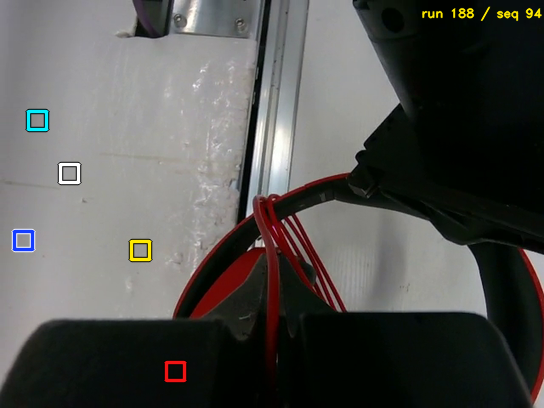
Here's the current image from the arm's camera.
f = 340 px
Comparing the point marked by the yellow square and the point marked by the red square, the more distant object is the point marked by the yellow square.
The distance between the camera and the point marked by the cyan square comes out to 33 cm.
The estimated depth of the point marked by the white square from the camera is 32 cm.
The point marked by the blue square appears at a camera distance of 32 cm.
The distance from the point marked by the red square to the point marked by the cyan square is 39 cm.
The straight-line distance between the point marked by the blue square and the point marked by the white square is 8 cm.
